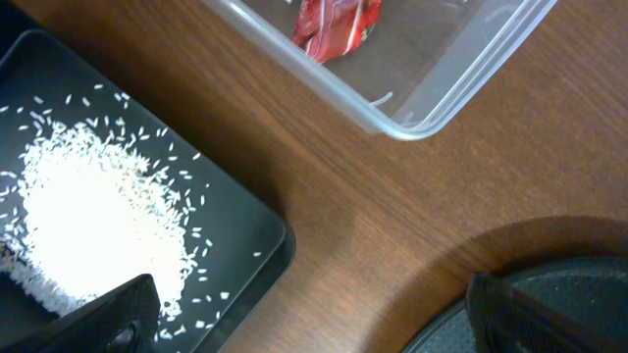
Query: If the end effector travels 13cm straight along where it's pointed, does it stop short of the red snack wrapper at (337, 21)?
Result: yes
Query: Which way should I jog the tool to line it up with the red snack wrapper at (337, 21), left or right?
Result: right
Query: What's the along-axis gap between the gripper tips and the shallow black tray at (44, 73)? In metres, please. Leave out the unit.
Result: 0.174
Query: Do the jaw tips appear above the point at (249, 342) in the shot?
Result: yes
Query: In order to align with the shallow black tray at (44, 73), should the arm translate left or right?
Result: left
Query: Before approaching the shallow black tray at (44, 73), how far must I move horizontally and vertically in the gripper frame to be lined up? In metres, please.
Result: left: 0.201 and up: 0.039
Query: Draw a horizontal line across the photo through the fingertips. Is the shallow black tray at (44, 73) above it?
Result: yes
